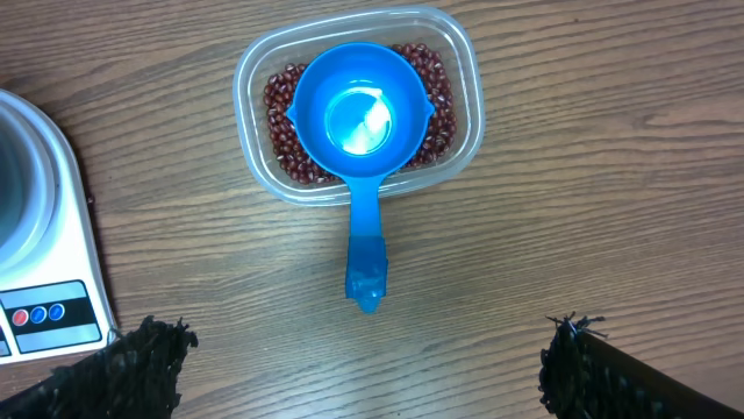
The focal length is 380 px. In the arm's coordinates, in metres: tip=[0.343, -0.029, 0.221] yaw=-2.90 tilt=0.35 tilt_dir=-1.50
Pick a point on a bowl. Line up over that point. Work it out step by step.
Bowl: pixel (393, 25)
Where the gripper would land: (355, 242)
Offset right in the picture ≈ 0.024 m
Offset up in the picture ≈ 0.139 m
Picture right, in the arm's axes = (cos(yaw), sin(yaw)) = (cos(-2.90), sin(-2.90)) = (-0.971, -0.239)
Picture up, in the arm's axes = (-sin(yaw), cos(yaw)) = (0.239, -0.971)
Move = offset right × picture right + offset up × picture up = 0.024 × (-0.971, -0.239) + 0.139 × (0.239, -0.971) = (0.010, -0.141) m
Goal = tip + move = (0.343, -0.029) + (0.010, -0.141) = (0.353, -0.170) m
Length of the move = √(0.010² + (-0.141)²) = 0.141 m
Lined up before the move (within 0.02 m)? 0.141 ≥ 0.02, so no
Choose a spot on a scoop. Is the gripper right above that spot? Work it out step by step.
Scoop: pixel (360, 111)
Where the gripper would land: (355, 242)
Offset right in the picture ≈ 0.005 m
Offset up in the picture ≈ 0.090 m
Picture right, in the arm's axes = (cos(yaw), sin(yaw)) = (cos(-2.90), sin(-2.90)) = (-0.971, -0.239)
Picture up, in the arm's axes = (-sin(yaw), cos(yaw)) = (0.239, -0.971)
Move = offset right × picture right + offset up × picture up = 0.005 × (-0.971, -0.239) + 0.090 × (0.239, -0.971) = (0.017, -0.089) m
Goal = tip + move = (0.343, -0.029) + (0.017, -0.089) = (0.360, -0.118) m
Length of the move = √(0.017² + (-0.089)²) = 0.091 m
Lined up (within 0.02 m)? 0.091 ≥ 0.02, so no
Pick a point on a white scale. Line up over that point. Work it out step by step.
White scale: pixel (55, 309)
Where the gripper would land: (355, 242)
Offset right in the picture ≈ -0.239 m
Offset up in the picture ≈ -0.066 m
Picture right, in the arm's axes = (cos(yaw), sin(yaw)) = (cos(-2.90), sin(-2.90)) = (-0.971, -0.239)
Picture up, in the arm's axes = (-sin(yaw), cos(yaw)) = (0.239, -0.971)
Move = offset right × picture right + offset up × picture up = -0.239 × (-0.971, -0.239) + (-0.066) × (0.239, -0.971) = (0.216, 0.121) m
Goal = tip + move = (0.343, -0.029) + (0.216, 0.121) = (0.559, 0.092) m
Length of the move = √(0.216² + 0.121²) = 0.248 m
Lined up before the move (within 0.02 m)? 0.248 ≥ 0.02, so no
